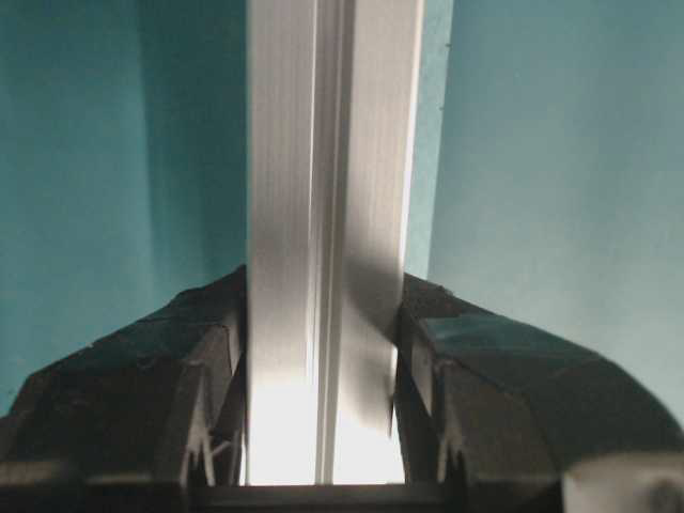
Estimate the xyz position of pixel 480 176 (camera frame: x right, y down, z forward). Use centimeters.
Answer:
(5.2, -2.5, 23.1)

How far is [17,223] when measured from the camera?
22.2cm

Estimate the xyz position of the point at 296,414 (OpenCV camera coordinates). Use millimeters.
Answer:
(-6, 32, 136)

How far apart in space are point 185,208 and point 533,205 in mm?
118

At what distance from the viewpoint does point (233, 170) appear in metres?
0.218

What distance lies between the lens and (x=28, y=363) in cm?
24.2

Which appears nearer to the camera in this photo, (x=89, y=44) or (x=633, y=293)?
(x=89, y=44)

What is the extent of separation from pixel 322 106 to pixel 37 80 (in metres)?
0.124

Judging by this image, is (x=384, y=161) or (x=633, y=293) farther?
(x=633, y=293)

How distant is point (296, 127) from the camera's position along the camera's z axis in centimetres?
12.1

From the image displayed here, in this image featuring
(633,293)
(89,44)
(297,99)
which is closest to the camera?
(297,99)

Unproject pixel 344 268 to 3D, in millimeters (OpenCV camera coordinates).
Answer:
(3, 3, 128)

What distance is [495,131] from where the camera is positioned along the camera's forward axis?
22.5 cm

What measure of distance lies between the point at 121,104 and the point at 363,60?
11.6 cm

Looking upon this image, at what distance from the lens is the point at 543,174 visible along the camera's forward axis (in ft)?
0.755

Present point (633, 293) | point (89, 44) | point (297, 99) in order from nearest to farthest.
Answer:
point (297, 99) → point (89, 44) → point (633, 293)

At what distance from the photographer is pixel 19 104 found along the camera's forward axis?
209 mm

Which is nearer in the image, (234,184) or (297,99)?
(297,99)

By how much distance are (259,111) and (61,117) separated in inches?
4.61

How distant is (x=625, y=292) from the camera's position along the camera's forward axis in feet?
0.800

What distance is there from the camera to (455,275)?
24.4 centimetres

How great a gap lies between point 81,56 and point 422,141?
0.110 meters

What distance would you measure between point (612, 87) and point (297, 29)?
0.142 m
